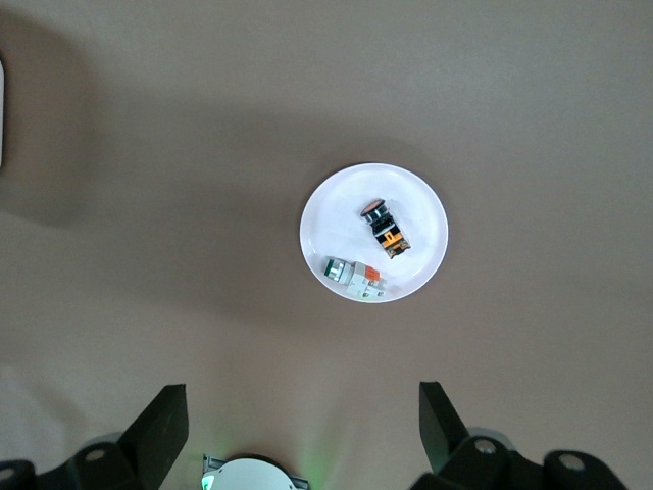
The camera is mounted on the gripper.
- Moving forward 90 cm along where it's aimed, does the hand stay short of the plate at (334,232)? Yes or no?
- no
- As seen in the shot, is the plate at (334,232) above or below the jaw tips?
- In the shot, the plate at (334,232) is above the jaw tips.
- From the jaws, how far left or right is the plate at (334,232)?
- About 2.1 cm right.
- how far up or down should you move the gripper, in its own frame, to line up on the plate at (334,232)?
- Move the gripper 3.8 cm up.
